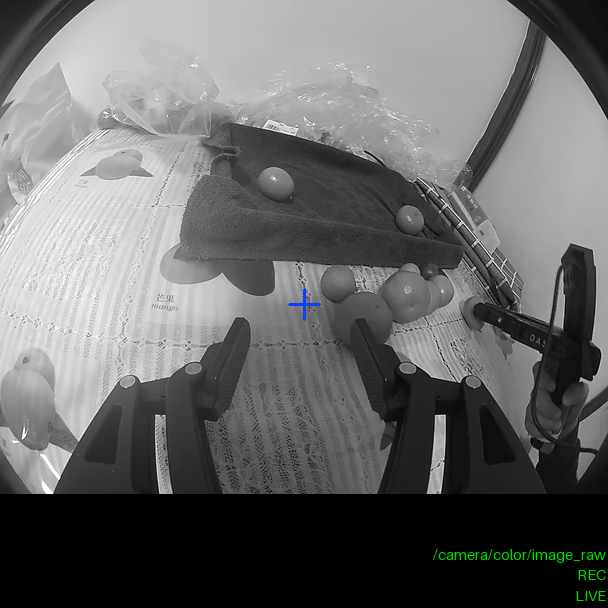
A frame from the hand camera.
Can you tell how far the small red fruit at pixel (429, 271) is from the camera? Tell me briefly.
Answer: Close to 23.0cm.
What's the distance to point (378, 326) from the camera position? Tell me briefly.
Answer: 13.9cm.
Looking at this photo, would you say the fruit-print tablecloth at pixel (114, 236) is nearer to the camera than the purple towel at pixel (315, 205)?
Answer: Yes
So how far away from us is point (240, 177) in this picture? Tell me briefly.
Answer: Estimated at 22.9cm.
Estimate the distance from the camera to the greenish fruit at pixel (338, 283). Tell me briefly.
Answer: That's 16.2cm.
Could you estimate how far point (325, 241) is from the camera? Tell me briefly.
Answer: About 18.0cm from the camera.
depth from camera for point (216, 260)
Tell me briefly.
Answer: 15.7cm, roughly.
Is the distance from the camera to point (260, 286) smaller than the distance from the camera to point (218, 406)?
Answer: No
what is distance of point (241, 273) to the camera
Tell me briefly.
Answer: Maybe 15.9cm.
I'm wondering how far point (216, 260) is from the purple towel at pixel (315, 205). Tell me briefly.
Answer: Around 13.6cm.
